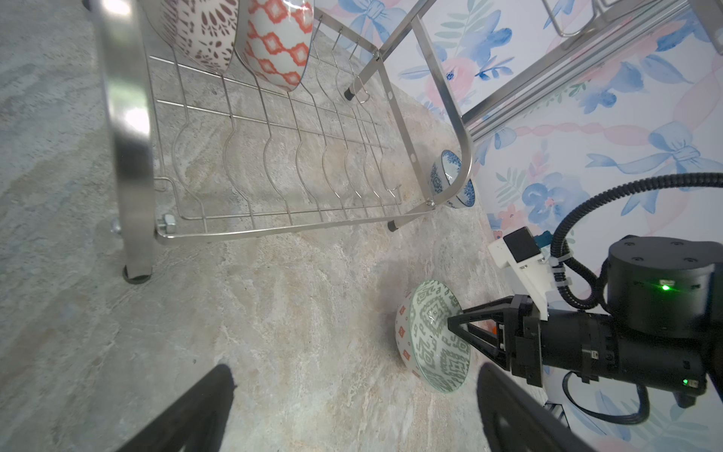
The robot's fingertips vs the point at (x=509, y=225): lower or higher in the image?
Lower.
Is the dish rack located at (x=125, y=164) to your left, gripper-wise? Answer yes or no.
Yes.
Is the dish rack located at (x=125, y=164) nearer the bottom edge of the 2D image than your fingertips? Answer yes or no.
No.
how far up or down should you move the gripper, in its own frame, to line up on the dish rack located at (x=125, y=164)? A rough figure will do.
0.07 m up.
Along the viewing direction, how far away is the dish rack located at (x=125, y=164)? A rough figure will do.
About 0.09 m.
